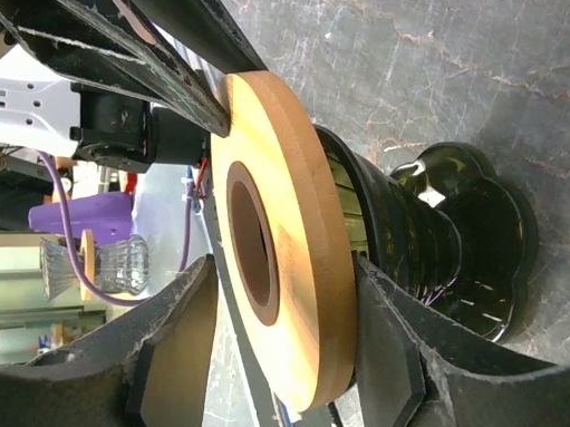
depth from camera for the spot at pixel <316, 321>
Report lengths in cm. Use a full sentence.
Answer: The range from the camera to the spot at pixel <316, 321> is 12.4 centimetres.
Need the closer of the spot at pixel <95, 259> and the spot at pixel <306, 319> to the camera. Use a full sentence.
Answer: The nearer to the camera, of the spot at pixel <95, 259> and the spot at pixel <306, 319>, is the spot at pixel <306, 319>.
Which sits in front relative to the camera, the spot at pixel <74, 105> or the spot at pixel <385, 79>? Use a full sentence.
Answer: In the depth comparison of the spot at pixel <74, 105> and the spot at pixel <385, 79>, the closer one is the spot at pixel <385, 79>.
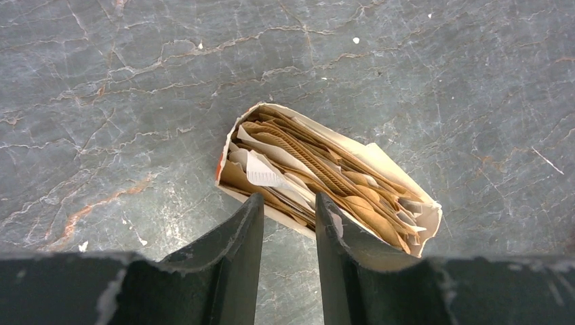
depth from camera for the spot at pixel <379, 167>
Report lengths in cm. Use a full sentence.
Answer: The range from the camera to the spot at pixel <379, 167> is 17.9 centimetres.
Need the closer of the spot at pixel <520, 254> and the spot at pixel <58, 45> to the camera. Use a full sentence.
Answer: The nearer to the camera, of the spot at pixel <520, 254> and the spot at pixel <58, 45>, is the spot at pixel <58, 45>.
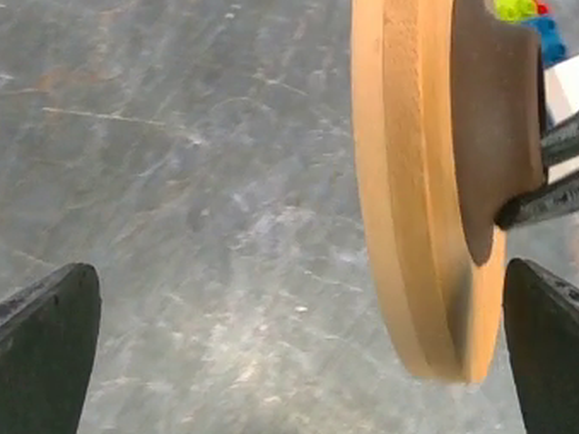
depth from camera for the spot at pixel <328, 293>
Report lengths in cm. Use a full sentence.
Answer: The range from the camera to the spot at pixel <328, 293> is 41.7 centimetres.
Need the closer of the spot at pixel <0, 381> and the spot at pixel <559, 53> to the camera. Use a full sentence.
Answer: The nearer to the camera, of the spot at pixel <0, 381> and the spot at pixel <559, 53>, is the spot at pixel <0, 381>.
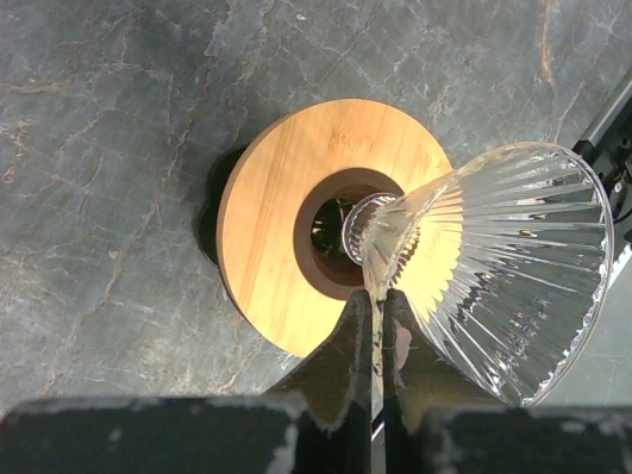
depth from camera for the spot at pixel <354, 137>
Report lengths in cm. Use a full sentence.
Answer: The range from the camera to the spot at pixel <354, 137> is 22.5 centimetres.
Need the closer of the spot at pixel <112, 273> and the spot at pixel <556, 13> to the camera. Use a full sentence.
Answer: The nearer to the camera, of the spot at pixel <112, 273> and the spot at pixel <556, 13>, is the spot at pixel <112, 273>.
